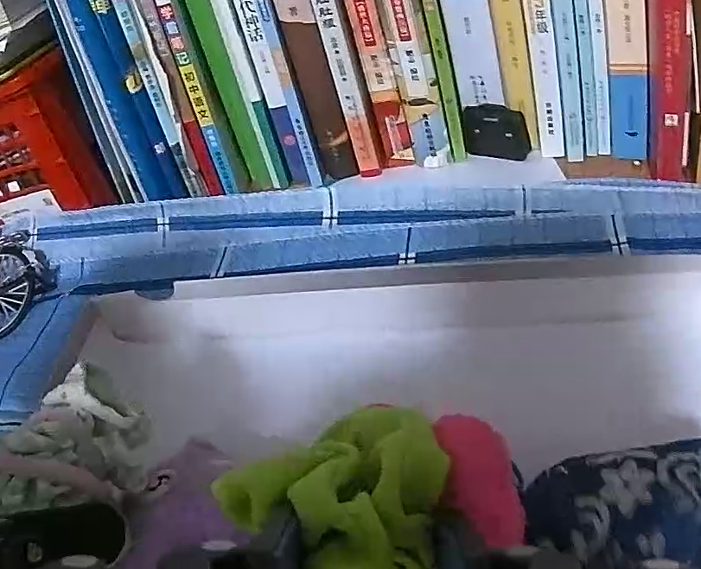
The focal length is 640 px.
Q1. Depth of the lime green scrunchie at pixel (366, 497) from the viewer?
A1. 5 inches

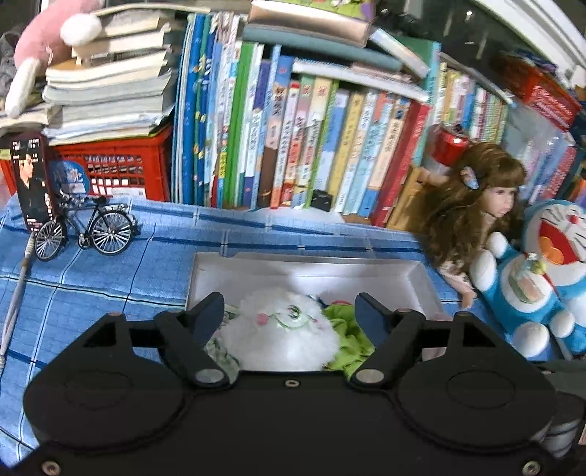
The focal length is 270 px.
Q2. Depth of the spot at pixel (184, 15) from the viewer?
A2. 10 inches

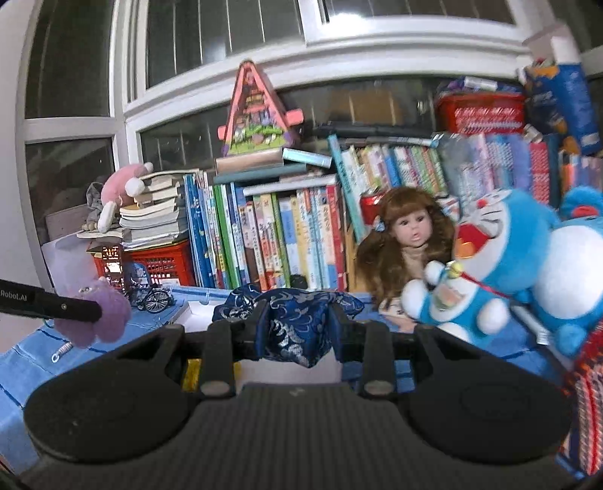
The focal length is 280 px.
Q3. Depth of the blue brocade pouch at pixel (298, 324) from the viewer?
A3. 5 inches

